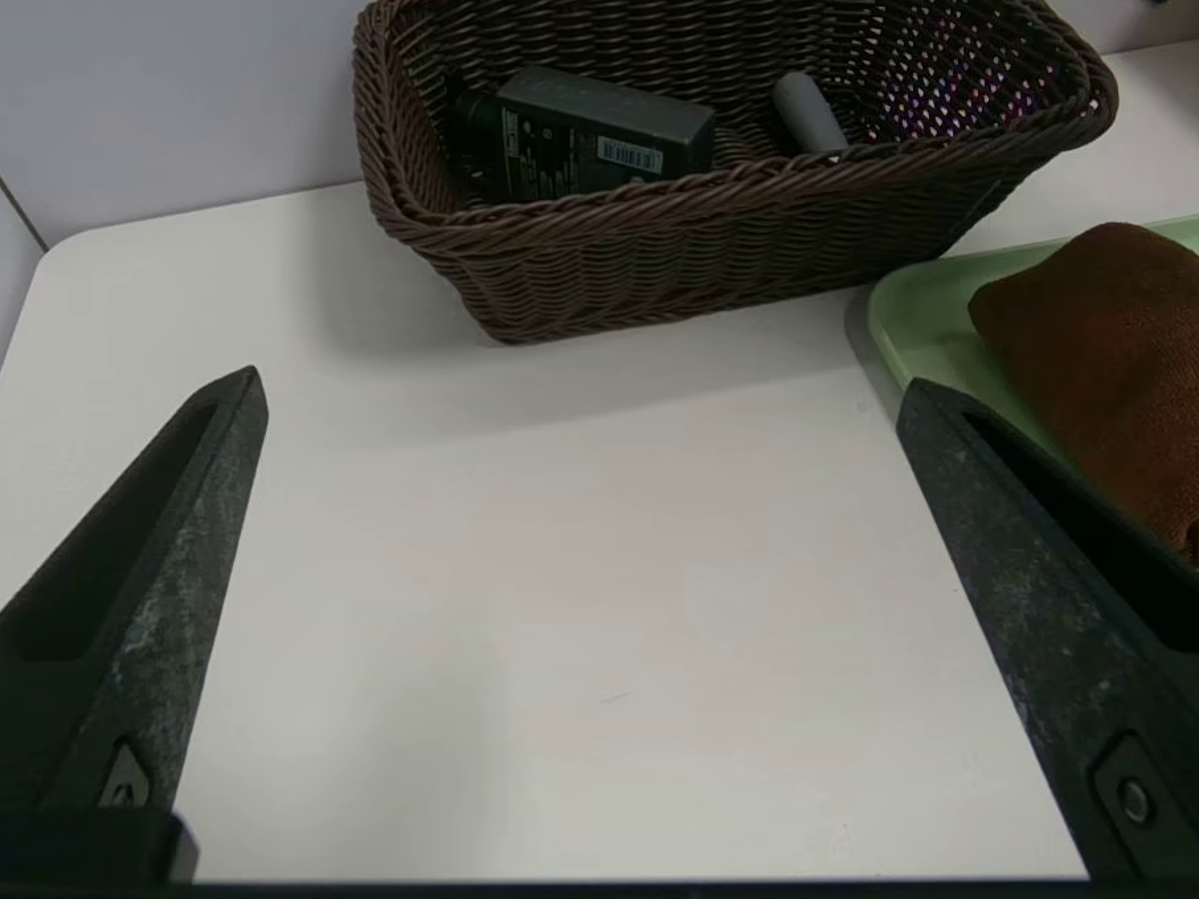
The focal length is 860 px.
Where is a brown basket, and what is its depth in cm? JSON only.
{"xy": [727, 229], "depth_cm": 34.4}
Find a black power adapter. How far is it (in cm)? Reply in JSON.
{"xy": [594, 133], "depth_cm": 38.7}
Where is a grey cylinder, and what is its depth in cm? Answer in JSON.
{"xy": [806, 110], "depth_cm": 44.1}
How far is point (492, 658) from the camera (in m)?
0.313
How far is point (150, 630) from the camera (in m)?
0.080
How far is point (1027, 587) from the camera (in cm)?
9.0
